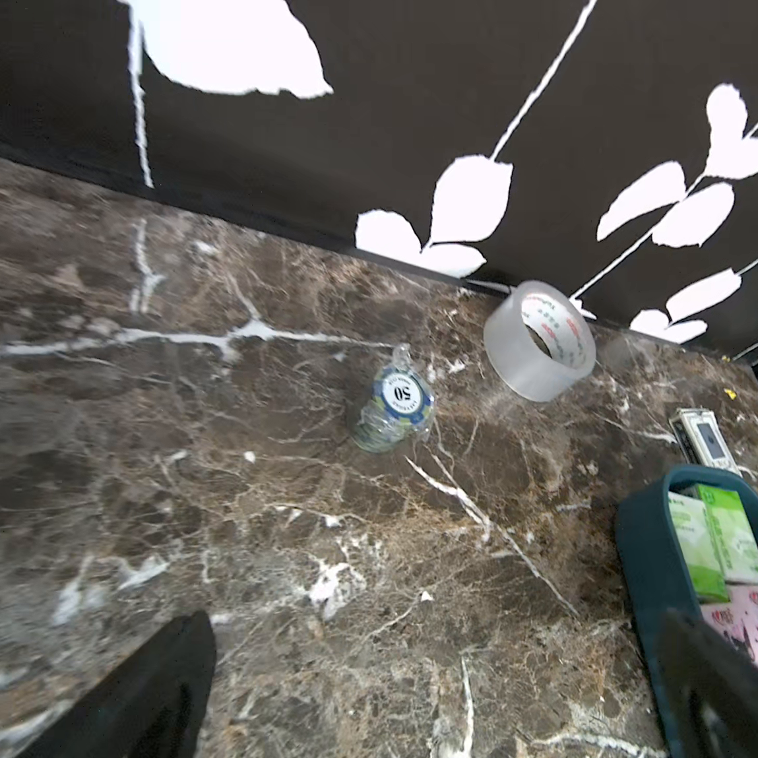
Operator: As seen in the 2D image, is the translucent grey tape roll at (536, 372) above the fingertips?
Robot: yes
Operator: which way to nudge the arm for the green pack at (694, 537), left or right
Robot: right
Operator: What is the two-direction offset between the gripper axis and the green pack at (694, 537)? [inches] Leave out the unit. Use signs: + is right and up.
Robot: 7.7, -6.6
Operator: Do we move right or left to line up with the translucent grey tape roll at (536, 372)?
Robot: right
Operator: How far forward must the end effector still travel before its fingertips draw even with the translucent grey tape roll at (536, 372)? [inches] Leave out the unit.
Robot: 11.5
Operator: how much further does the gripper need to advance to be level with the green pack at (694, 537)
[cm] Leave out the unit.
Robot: 19.6
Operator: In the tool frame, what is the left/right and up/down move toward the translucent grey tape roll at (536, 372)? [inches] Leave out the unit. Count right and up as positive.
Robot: 3.2, -3.1
